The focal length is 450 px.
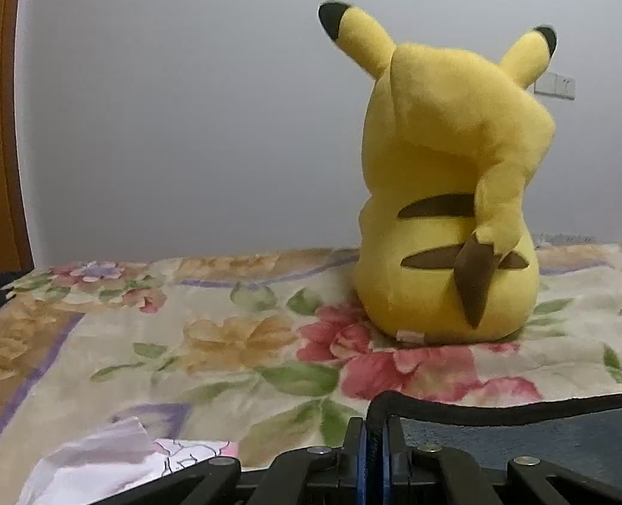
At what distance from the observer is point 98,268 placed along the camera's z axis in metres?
0.725

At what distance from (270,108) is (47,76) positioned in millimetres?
870

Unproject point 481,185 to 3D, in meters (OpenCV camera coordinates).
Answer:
(0.171, -0.073, 0.430)

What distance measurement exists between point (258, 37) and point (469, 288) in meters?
1.210

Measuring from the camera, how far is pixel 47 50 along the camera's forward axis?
131.2 cm

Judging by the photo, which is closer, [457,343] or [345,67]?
[457,343]

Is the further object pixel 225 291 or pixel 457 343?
pixel 225 291

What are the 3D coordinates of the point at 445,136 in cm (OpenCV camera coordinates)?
(13.3, -12.3, 43.4)

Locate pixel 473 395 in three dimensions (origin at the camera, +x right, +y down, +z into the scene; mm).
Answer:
(158, 139, 399)

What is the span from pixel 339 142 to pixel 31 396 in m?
1.218

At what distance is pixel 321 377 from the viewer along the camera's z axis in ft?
1.441

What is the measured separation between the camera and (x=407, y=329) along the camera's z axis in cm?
49.0

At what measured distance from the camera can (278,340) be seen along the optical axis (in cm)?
52.5

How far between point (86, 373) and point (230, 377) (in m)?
0.169

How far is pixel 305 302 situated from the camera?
61.6 cm

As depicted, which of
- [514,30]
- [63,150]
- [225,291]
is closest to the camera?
[225,291]

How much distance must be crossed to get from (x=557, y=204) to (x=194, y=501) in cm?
170.1

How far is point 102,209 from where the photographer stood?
4.909 feet

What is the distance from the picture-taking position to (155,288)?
0.668 meters

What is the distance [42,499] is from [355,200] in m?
1.371

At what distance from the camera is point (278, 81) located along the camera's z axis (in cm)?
137.5

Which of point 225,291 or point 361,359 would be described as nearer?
point 361,359

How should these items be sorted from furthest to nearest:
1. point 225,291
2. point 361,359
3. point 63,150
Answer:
point 63,150
point 225,291
point 361,359
